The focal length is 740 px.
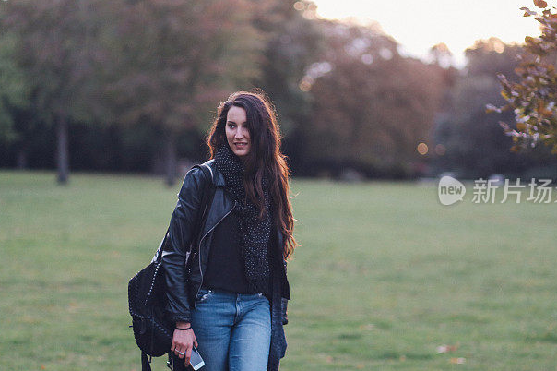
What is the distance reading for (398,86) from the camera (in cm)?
6375

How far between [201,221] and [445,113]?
62700 millimetres

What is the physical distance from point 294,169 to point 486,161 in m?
15.6

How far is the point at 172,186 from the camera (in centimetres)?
4018

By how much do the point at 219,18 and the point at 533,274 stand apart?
1114 inches

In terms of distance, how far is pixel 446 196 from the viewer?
1487 inches

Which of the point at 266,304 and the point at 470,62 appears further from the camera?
the point at 470,62

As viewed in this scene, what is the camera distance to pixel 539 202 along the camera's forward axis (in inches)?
1438

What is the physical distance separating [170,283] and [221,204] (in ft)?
1.59

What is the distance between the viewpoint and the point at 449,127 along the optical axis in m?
60.8

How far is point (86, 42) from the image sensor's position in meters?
36.0

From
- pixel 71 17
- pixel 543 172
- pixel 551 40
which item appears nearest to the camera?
pixel 551 40

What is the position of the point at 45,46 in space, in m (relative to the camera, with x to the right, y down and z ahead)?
(-11.23, -6.69, 35.45)

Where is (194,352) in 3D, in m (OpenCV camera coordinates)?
(-0.42, 0.84, 3.69)

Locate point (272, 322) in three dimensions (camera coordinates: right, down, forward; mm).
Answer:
(-32, 731, 3919)

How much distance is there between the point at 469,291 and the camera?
41.3ft

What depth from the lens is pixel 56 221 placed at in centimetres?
1950

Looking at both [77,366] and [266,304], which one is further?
[77,366]

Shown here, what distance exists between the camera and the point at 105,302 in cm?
1057

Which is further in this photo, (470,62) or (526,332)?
(470,62)

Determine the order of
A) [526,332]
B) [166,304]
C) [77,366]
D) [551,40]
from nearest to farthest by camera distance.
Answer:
[166,304] < [551,40] < [77,366] < [526,332]

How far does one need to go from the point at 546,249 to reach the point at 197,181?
614 inches

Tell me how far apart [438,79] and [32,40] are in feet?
148
